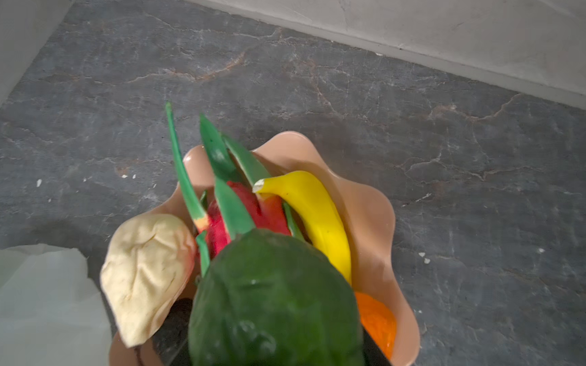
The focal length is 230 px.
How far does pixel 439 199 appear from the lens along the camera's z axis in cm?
25.0

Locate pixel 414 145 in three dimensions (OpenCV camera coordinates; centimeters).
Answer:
(14.0, -4.0, 26.8)

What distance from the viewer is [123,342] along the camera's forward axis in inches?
7.07

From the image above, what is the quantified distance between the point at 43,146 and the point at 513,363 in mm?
596

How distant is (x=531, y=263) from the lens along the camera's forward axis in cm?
22.8

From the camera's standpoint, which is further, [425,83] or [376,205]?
[425,83]

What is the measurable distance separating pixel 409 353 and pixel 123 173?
0.352m

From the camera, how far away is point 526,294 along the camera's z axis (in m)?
0.221

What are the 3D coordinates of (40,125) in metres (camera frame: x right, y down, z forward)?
(-0.368, -0.078, 0.323)

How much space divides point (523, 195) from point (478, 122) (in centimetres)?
8.5

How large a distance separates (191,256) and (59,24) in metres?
0.473

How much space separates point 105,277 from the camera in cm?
15.6

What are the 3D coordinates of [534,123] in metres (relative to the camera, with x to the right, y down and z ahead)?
(0.270, -0.061, 0.264)

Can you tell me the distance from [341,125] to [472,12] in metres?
0.170

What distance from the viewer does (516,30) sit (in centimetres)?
24.9

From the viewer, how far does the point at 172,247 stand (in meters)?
0.170

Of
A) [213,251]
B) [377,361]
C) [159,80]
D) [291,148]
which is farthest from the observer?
[159,80]

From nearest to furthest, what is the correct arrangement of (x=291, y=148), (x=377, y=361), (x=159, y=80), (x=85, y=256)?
(x=377, y=361)
(x=291, y=148)
(x=85, y=256)
(x=159, y=80)

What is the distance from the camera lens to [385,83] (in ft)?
0.959

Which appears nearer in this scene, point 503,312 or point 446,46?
point 503,312

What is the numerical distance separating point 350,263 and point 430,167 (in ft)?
0.486

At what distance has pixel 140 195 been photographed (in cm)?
28.0

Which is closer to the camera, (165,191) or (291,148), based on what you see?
(291,148)
